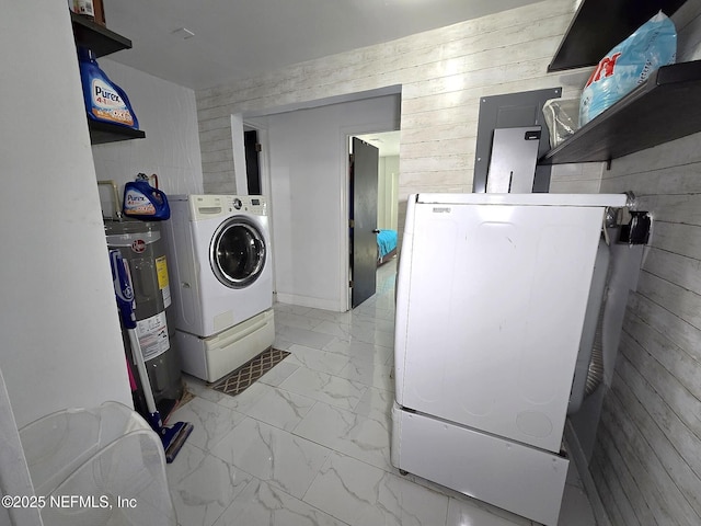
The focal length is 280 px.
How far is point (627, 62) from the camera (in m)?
0.797
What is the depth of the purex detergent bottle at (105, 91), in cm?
112.4
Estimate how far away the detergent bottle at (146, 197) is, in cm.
169.5
